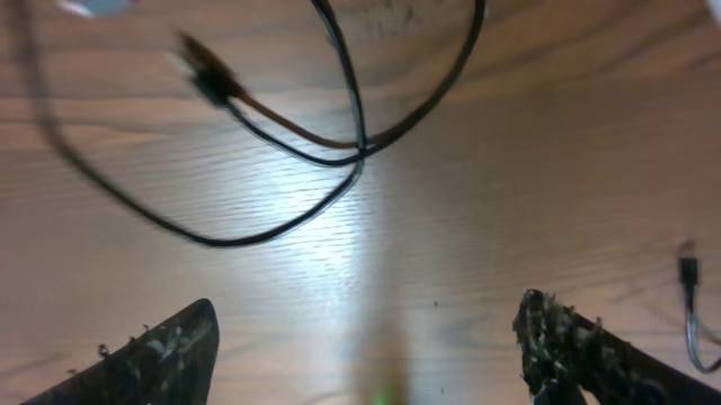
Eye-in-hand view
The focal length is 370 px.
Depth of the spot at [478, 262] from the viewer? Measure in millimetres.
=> About 270 mm.
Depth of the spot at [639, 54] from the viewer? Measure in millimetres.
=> About 196 mm.
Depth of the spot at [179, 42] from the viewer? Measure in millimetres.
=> About 193 mm.
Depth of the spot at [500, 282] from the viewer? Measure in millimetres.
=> About 281 mm.
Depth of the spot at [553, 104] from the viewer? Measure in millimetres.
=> About 210 mm.
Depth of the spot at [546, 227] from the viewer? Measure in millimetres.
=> About 254 mm.
